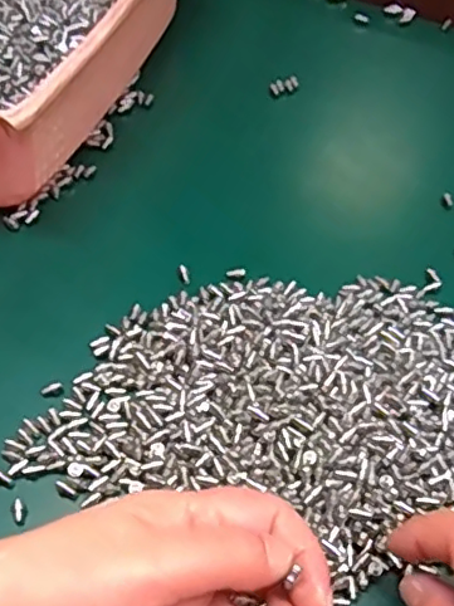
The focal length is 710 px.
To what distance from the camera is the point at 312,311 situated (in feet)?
1.20

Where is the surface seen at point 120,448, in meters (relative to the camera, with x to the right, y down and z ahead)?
(-0.048, 0.066, 0.311)

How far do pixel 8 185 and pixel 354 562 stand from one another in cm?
27.0

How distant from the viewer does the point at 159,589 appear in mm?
200

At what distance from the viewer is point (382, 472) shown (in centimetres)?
29.5

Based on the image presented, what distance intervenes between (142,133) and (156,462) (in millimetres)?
250

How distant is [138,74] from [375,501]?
0.34 m

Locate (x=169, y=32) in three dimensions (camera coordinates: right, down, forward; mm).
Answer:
(-40, -188, 546)

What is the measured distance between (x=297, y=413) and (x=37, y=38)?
0.32m

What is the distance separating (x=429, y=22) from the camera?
56.6 cm

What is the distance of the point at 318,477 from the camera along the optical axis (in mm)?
293

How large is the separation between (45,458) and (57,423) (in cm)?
1.9

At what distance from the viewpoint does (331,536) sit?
28.0cm

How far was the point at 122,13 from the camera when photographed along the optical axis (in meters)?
0.42

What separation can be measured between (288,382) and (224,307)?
0.06 meters

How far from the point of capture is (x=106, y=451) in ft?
1.02

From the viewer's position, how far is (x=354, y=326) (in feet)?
1.17

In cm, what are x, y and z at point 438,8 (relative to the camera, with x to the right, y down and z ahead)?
(16.0, -21.6, 57.3)
